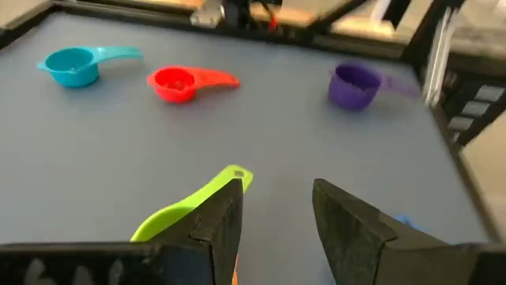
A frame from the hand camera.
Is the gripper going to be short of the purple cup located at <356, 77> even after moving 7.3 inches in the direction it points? yep
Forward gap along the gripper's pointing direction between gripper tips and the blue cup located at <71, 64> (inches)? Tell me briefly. 11.7 inches or so.
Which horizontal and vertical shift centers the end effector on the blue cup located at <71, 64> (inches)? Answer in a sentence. Translate 11.2 inches to the left and 1.5 inches up.
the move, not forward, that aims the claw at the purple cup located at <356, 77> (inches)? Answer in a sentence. The offset is 5.9 inches to the right and 0.6 inches up.
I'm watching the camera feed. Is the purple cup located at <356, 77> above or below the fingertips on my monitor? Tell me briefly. The purple cup located at <356, 77> appears above the fingertips in the image.
